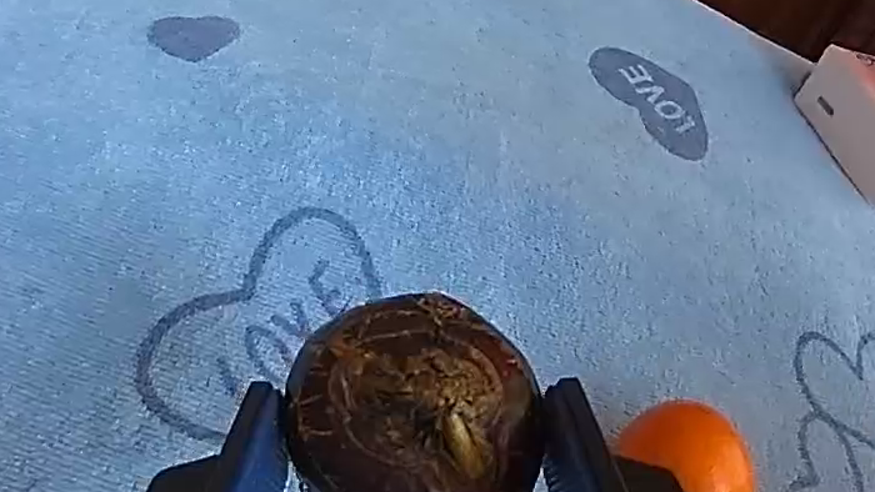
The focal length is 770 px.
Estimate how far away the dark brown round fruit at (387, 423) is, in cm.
11.5
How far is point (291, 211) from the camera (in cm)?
22.4
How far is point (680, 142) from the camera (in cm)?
33.2
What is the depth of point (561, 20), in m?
0.377
